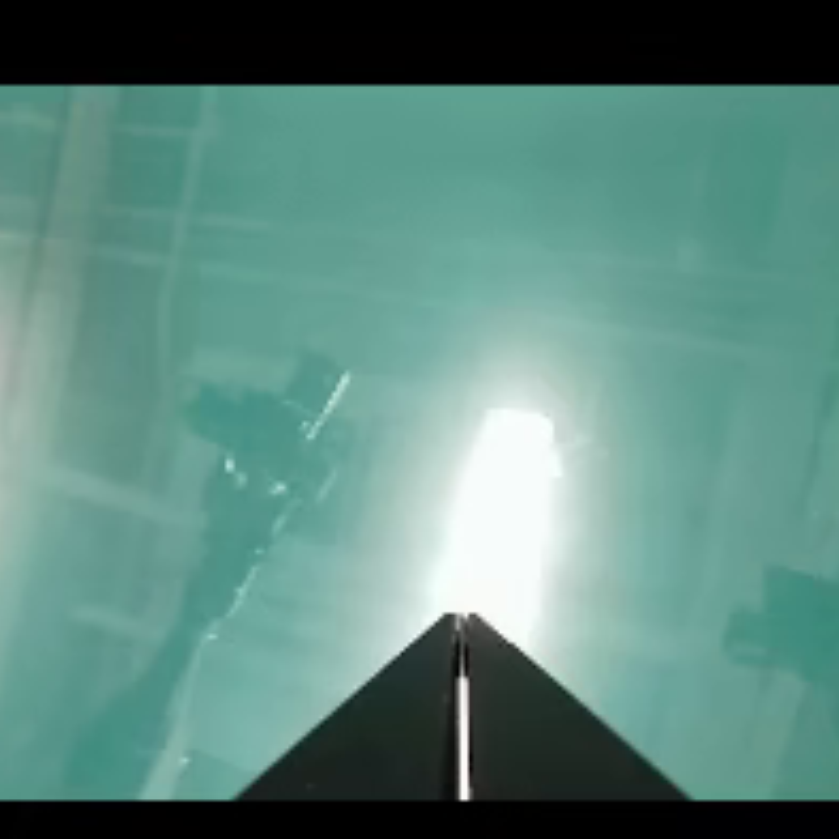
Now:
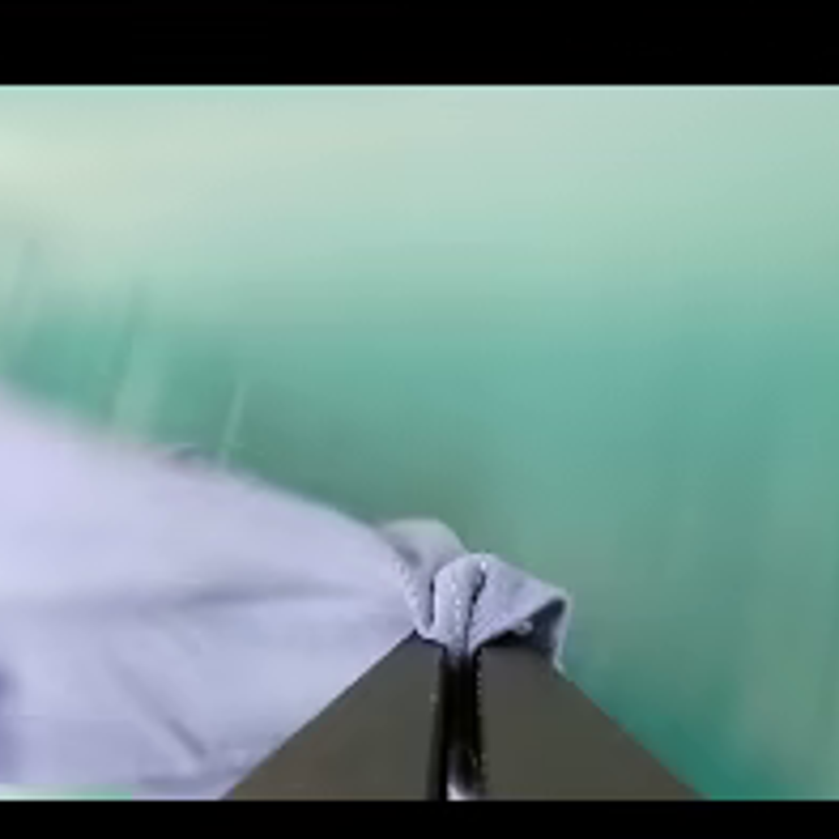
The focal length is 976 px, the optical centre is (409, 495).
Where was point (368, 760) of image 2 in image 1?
on the gripper
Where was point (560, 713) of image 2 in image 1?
on the gripper
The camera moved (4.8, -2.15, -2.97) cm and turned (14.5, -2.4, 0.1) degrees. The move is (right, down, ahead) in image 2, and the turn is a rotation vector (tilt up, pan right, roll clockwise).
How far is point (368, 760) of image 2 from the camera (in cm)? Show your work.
Match in image 1: it moves with the camera, so can't triangulate
Estimated depth ≈ 11.1 cm
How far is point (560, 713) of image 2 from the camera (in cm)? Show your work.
Match in image 1: it moves with the camera, so can't triangulate
Estimated depth ≈ 12.7 cm
